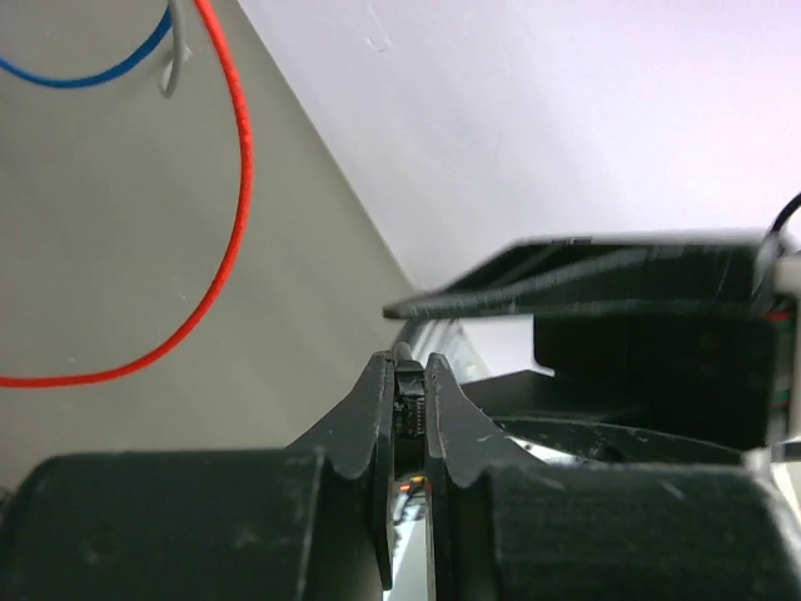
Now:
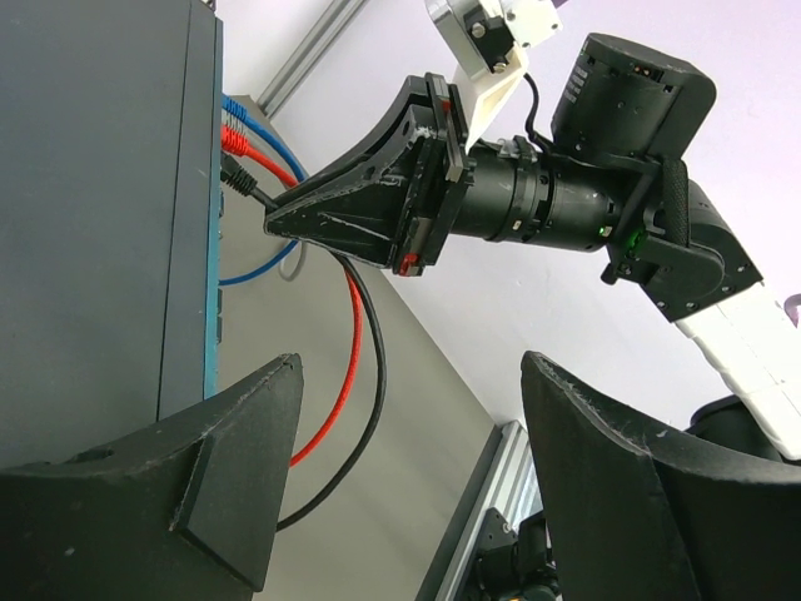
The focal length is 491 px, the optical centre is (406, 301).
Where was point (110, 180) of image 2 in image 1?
out of view
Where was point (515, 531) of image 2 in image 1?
hidden
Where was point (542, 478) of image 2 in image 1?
on the gripper
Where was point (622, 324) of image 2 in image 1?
[569, 205]
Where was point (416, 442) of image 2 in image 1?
[330, 315]
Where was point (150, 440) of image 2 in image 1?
on the gripper
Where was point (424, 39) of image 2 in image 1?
out of view
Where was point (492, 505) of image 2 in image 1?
hidden
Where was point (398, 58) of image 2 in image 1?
out of view
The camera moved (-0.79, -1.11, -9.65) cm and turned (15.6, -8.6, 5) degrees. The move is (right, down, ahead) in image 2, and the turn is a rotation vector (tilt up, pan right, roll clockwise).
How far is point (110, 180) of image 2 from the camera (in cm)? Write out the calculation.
Same point in image 1: out of view, so can't triangulate
Depth by eye ≈ 18.3 cm
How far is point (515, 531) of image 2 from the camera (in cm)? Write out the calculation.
Same point in image 1: hidden, so can't triangulate
Depth by eye ≈ 74.9 cm
